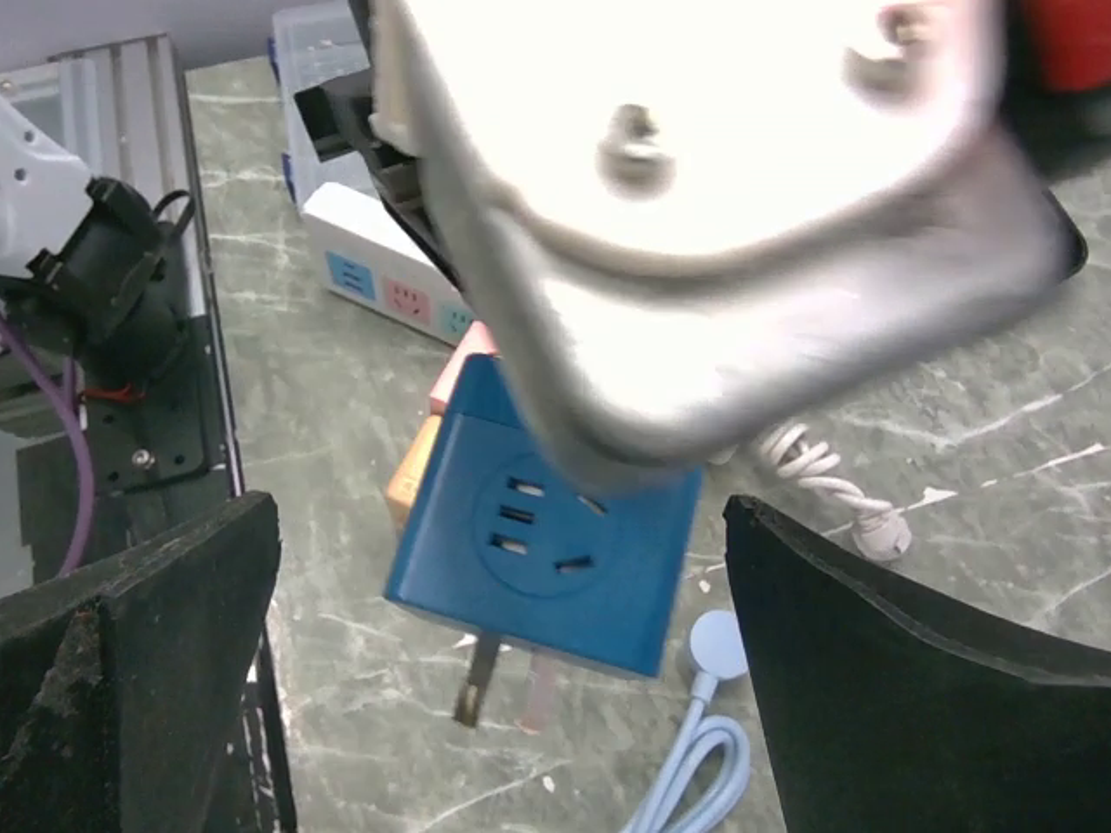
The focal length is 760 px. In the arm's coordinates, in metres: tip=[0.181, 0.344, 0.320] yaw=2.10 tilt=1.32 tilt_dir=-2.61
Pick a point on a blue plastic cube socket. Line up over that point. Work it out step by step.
Blue plastic cube socket: at (537, 564)
Spot straight below the gripper: (498, 507)
Offset right in the picture ~ 0.008 m
Offset up in the picture ~ -0.008 m
Picture right, in the arm's axes = (cos(yaw), sin(yaw)) = (cos(2.10), sin(2.10)) = (-0.505, 0.863)
Picture up, in the arm's axes = (-sin(yaw), cos(yaw)) = (-0.863, -0.505)
Move = offset right * picture right + offset up * picture up = 0.008 * (-0.505, 0.863) + (-0.008) * (-0.863, -0.505) = (0.003, 0.011) m
Goal = tip + move = (0.181, 0.344) + (0.003, 0.011) = (0.184, 0.355) m
Distance to move = sqrt(0.003**2 + 0.011**2) = 0.011 m
Lined up before moving (within 0.02 m)? 0.011 < 0.02, so yes
